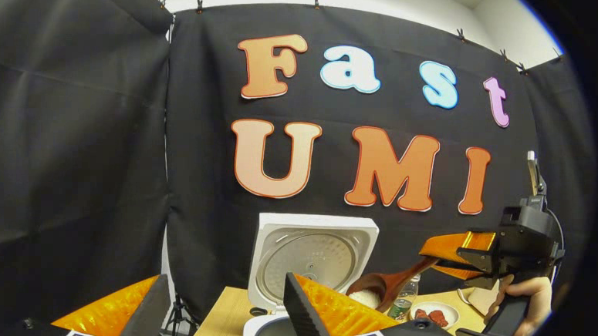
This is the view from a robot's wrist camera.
I'm checking: pixel x=197, y=128 further than 410 millimetres from the camera? Write 1 for yes and 0 for no.
=> 1
Work out how far pixel x=217, y=314 is from the camera's viewpoint. Answer in millimetres.
=> 619 millimetres.
Could you estimate how far pixel x=370, y=234 is from the camera? Answer in millimetres.
=> 449 millimetres.
Please report the distance between the lens and pixel x=316, y=276. Answer in millimetres.
=> 456 millimetres.
Camera-to-pixel x=275, y=317 range? Answer in millimetres.
=> 439 millimetres.
How much distance separates the camera from pixel x=395, y=297? Answer in millimetres.
=> 267 millimetres.
